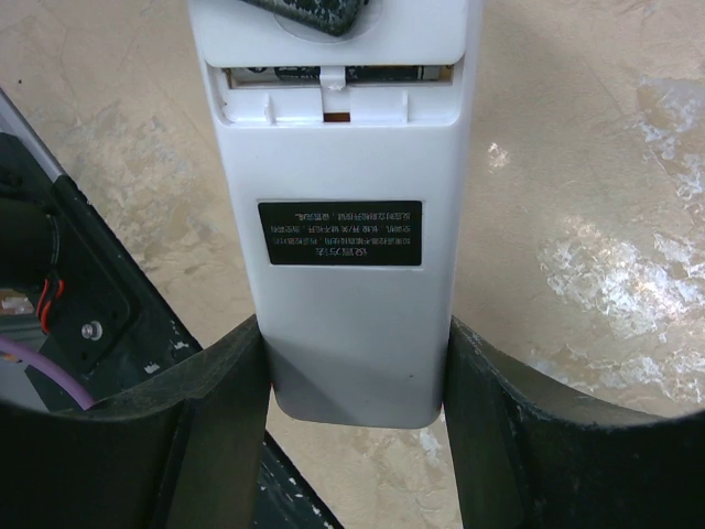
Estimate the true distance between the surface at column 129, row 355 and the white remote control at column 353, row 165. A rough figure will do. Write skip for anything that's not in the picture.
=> 0.27 m
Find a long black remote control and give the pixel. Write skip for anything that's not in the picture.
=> skip
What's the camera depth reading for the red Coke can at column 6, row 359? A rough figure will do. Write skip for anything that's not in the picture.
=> skip
